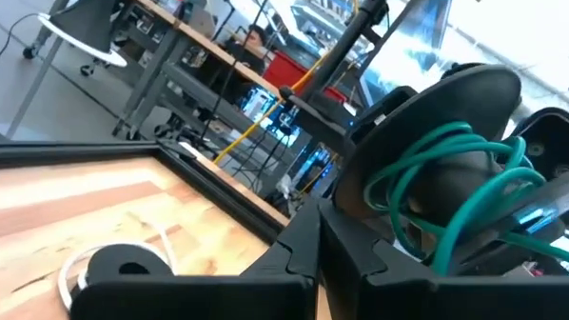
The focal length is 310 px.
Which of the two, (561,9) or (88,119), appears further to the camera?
(561,9)

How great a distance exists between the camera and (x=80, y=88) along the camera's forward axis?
107.78 inches

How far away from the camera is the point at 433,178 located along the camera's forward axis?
10.1cm

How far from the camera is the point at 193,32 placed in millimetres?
2165

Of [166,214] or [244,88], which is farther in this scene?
[244,88]

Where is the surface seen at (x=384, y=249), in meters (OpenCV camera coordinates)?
(0.022, 0.020, 0.068)

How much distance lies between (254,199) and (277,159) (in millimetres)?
1498

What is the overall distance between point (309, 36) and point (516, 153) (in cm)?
423.6

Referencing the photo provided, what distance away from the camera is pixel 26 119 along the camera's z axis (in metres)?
1.805

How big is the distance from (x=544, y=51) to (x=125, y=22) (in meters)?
4.698

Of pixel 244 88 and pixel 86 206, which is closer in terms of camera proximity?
pixel 86 206

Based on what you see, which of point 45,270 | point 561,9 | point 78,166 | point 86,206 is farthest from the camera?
point 561,9

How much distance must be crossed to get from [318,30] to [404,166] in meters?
4.242

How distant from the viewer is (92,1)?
141.4 centimetres

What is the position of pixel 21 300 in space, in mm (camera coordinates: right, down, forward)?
(-176, 94, 205)

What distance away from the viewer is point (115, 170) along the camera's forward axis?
1.394ft

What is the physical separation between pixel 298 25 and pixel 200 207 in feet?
13.111

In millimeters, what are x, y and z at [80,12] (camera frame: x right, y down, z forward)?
(-934, -673, 1407)

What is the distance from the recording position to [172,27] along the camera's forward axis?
7.314ft

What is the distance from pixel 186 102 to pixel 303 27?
224.7 centimetres

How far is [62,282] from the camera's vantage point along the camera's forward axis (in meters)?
0.229

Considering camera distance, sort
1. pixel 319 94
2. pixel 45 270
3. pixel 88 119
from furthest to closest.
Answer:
pixel 88 119 → pixel 319 94 → pixel 45 270

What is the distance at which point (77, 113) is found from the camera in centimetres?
229.5
